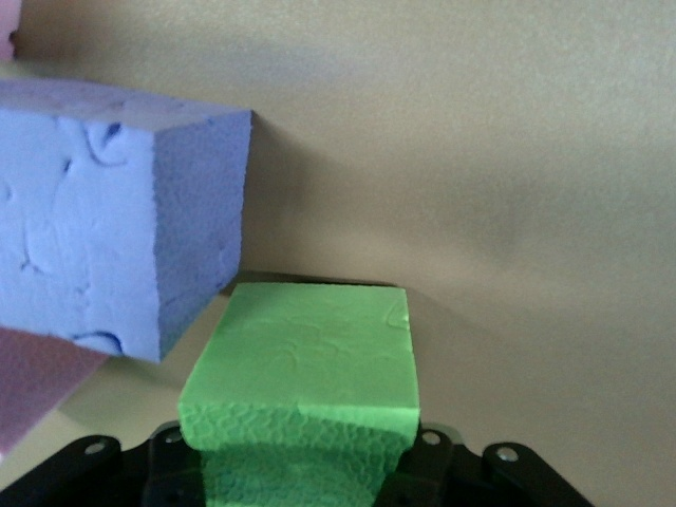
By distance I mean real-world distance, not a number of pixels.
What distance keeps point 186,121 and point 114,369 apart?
14.3cm

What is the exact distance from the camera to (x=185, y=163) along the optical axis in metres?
0.097

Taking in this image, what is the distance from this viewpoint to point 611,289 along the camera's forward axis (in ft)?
0.466

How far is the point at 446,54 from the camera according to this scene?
120 millimetres

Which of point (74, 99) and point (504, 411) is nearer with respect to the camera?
point (74, 99)

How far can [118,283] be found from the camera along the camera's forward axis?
97mm

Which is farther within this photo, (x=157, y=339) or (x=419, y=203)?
(x=419, y=203)

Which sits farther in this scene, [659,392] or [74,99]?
[659,392]

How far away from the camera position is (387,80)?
125 millimetres

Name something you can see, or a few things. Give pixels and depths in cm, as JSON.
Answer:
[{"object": "green cube", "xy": [306, 364], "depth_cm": 11.1}]

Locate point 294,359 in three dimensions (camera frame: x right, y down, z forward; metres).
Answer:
(-0.013, 0.028, 0.114)

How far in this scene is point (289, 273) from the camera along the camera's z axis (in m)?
0.157

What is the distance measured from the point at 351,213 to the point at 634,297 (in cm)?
10.3

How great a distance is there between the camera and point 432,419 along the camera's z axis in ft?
0.579

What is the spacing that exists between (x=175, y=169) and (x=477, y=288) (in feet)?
0.355

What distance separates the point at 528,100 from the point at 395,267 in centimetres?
6.8

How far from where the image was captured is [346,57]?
0.406 ft

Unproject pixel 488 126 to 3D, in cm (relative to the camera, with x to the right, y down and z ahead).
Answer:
(4.6, -4.1, 12.6)
